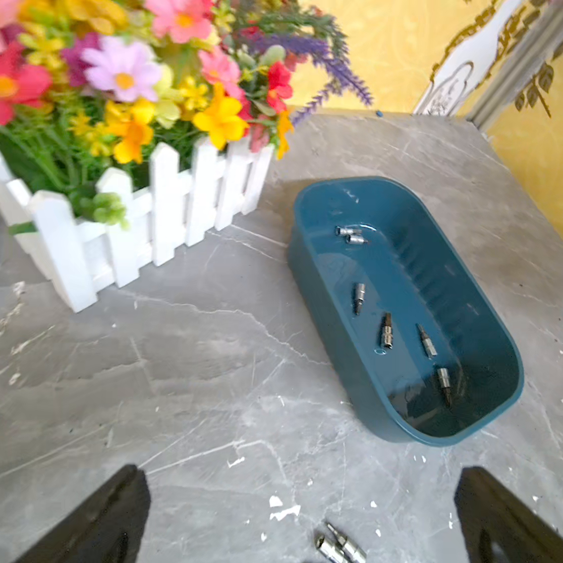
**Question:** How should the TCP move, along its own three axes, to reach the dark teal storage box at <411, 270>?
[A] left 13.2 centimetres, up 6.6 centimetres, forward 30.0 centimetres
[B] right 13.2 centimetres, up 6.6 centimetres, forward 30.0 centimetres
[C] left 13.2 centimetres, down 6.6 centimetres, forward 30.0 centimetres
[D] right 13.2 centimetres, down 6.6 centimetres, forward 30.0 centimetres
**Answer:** D

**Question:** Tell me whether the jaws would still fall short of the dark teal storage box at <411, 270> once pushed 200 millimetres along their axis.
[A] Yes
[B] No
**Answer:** A

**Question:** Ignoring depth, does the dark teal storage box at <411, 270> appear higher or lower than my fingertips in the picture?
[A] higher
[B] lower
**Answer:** A

